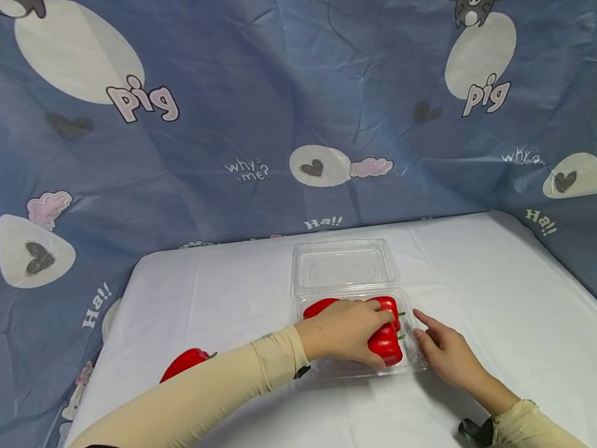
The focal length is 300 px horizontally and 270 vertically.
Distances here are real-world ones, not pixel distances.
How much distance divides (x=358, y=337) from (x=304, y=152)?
37.4 cm

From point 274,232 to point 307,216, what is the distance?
106 millimetres

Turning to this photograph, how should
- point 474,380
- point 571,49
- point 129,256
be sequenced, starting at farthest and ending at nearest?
point 129,256, point 571,49, point 474,380

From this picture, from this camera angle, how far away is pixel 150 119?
1.728 feet

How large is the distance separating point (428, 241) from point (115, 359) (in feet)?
2.326

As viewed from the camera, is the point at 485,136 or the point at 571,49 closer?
the point at 571,49

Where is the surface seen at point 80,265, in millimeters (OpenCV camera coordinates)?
(-380, 81, 574)

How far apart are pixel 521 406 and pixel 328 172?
0.502m

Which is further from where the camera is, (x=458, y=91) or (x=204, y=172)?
(x=204, y=172)

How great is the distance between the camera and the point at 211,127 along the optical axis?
533 millimetres

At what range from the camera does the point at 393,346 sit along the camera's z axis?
44.7cm

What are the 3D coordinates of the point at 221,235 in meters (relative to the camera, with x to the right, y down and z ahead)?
(-0.189, 0.031, 0.777)

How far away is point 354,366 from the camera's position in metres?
0.524

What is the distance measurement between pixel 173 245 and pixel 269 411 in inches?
18.73

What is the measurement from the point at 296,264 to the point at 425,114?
44.6 centimetres

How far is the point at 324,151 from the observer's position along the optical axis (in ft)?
1.830

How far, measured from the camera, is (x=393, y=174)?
0.613 meters

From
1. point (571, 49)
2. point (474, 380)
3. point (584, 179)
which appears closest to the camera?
point (474, 380)

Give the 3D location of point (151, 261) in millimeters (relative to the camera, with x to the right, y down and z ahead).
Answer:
(-343, 99, 752)

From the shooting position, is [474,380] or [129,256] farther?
[129,256]

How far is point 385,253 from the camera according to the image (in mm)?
694

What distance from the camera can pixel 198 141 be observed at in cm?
55.9

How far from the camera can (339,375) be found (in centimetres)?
51.5
